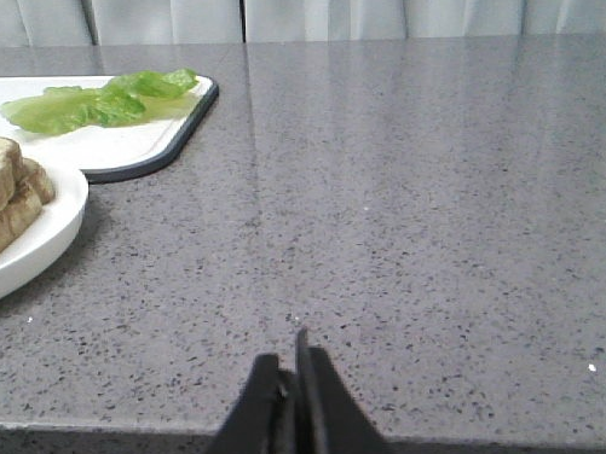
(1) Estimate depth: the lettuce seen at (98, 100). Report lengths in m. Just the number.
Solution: 0.467
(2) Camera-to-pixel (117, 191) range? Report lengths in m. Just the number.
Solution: 0.369
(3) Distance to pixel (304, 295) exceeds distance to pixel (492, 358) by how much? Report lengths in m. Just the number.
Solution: 0.038
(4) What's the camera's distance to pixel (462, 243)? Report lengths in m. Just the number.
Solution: 0.301
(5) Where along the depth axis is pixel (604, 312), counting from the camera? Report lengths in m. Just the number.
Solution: 0.250
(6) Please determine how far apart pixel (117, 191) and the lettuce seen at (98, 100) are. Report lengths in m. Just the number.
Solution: 0.133
